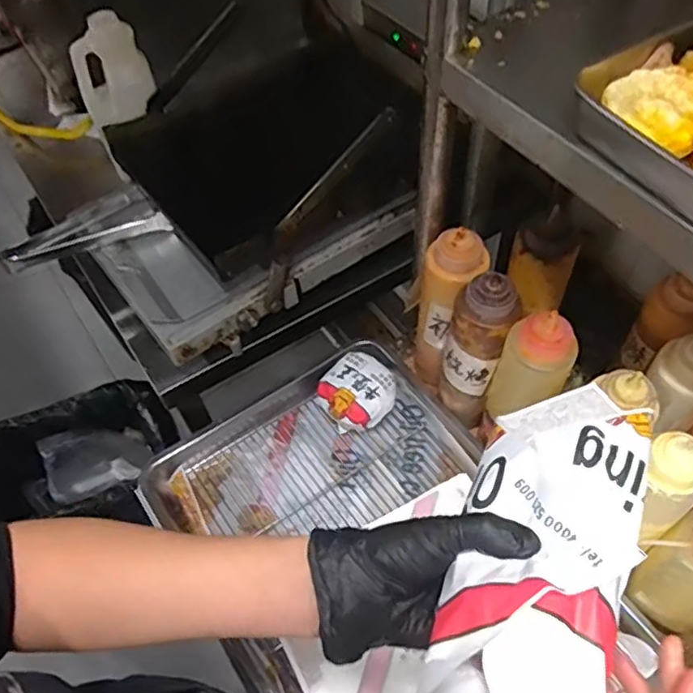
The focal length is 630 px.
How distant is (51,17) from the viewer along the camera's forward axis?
1.154m

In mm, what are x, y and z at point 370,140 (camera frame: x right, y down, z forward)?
(32, -251, 815)

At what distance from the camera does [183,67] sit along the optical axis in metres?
0.979

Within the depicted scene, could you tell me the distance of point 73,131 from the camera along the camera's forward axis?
3.850ft

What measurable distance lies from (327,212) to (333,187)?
0.131ft

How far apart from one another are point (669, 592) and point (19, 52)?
149.3 centimetres

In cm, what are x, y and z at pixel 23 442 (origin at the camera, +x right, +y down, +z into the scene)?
(-65.0, 20.1, 128.6)

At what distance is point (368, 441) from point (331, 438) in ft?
0.173

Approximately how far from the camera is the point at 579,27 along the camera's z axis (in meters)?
0.674

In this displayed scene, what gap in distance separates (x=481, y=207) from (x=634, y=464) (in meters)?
0.665

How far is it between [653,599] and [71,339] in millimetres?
1871

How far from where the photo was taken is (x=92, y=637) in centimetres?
37.6

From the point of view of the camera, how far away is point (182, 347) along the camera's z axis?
0.850 metres

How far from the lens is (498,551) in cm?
32.1

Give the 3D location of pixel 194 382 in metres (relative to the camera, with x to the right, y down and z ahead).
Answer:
(-0.214, 0.056, 0.904)

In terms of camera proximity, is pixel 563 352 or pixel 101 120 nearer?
pixel 563 352

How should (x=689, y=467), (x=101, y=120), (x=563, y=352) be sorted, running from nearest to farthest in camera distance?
(x=689, y=467)
(x=563, y=352)
(x=101, y=120)

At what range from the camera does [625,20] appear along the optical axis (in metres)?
0.702

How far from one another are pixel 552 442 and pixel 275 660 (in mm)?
473

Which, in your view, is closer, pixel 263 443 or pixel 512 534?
pixel 512 534

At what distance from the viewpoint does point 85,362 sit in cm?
204.9

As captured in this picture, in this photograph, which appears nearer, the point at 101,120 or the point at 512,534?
the point at 512,534

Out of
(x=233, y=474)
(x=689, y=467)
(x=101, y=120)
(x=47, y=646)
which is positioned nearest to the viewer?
(x=47, y=646)
